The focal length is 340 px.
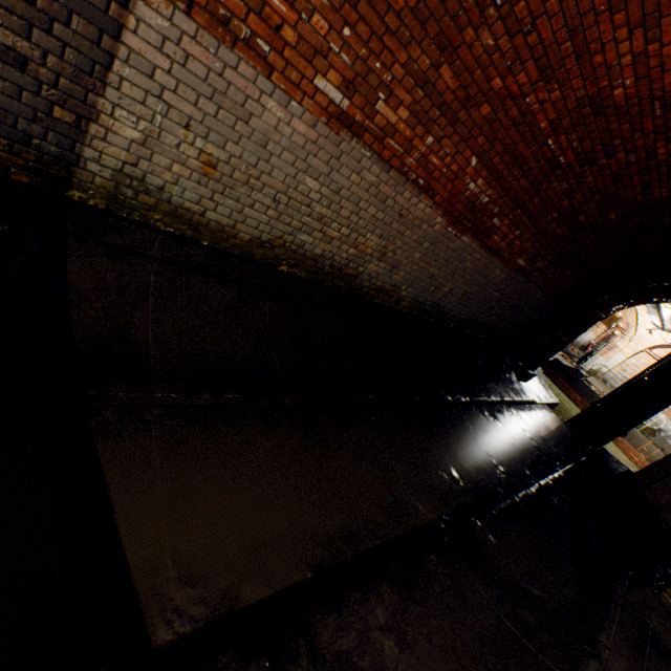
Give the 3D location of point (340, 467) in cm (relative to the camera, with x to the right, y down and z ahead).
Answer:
(5, 131, 335)

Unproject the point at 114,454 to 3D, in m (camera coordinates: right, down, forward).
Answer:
(-1.46, 0.79, 2.22)

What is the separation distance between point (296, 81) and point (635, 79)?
130 inches

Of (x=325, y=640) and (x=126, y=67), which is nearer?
(x=325, y=640)

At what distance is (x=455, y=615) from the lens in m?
2.68

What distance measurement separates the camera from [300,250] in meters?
4.02

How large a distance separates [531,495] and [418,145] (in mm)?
5140

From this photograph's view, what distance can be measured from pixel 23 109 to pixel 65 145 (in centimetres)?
27

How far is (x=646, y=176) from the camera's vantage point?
15.3 feet

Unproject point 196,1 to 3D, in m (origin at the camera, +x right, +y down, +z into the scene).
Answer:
(-0.90, -2.18, 2.19)

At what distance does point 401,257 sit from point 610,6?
2927mm

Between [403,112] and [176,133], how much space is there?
6.87 feet

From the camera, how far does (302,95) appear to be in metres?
2.83

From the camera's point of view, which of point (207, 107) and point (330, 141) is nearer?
point (207, 107)

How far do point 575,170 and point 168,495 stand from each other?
19.6ft

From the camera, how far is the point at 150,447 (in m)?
2.39

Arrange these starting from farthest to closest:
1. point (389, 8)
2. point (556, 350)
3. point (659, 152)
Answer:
1. point (556, 350)
2. point (659, 152)
3. point (389, 8)

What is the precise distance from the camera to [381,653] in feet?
7.10

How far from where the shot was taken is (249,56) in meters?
2.50

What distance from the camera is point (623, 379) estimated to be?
19.4m

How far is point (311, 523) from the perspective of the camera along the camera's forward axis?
2.71 metres

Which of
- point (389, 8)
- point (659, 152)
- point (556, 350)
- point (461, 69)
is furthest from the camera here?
point (556, 350)

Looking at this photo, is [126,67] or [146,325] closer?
[126,67]
